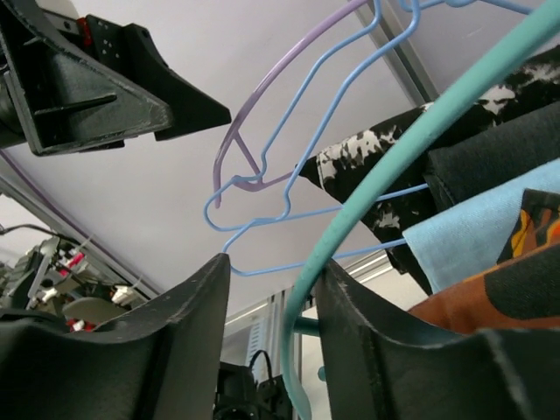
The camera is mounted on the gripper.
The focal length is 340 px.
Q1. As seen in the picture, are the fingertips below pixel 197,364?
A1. no

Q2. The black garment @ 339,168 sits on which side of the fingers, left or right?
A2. right

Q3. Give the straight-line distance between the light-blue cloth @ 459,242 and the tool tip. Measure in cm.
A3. 14.7 cm

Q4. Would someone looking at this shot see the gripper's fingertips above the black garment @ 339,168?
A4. no

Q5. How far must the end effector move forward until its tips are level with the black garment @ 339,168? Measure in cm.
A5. 14.8 cm

